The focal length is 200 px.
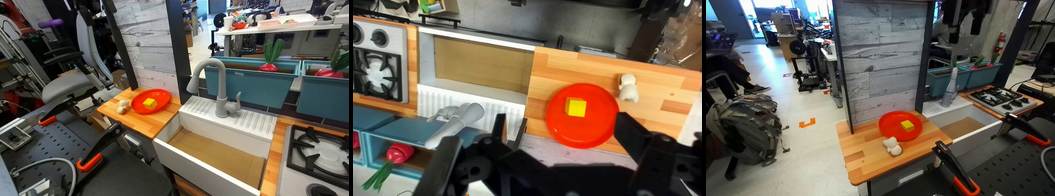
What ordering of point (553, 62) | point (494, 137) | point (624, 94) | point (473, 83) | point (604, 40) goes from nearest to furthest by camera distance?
point (494, 137) → point (624, 94) → point (553, 62) → point (473, 83) → point (604, 40)

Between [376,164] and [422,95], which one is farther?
[422,95]

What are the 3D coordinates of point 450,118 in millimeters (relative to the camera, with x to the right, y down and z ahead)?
(-206, 52, 529)

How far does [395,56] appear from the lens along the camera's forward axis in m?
0.571

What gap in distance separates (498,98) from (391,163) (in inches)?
12.33

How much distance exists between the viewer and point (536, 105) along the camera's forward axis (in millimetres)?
556

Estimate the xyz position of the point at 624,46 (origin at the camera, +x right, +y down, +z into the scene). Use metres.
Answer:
(0.499, -0.271, 1.040)

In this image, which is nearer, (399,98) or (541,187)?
(541,187)

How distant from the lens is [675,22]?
0.874 metres

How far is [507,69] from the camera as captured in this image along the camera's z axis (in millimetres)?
633

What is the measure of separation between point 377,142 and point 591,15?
102.5 centimetres

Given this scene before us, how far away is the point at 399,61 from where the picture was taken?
1.894ft

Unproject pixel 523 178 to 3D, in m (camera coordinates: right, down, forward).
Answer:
(-0.002, 0.032, 0.081)

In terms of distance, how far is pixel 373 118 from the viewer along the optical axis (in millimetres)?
544

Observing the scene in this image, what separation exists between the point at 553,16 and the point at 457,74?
2.095ft

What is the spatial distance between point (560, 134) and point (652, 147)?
18.09 inches

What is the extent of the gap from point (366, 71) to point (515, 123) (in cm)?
46.7

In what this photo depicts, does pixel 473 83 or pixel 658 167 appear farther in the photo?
pixel 473 83

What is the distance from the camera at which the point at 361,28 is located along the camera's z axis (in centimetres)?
56.5

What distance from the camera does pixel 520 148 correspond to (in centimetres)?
54.3

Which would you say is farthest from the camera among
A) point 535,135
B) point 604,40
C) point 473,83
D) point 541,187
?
point 604,40

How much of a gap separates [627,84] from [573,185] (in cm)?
45.5

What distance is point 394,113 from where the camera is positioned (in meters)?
0.647
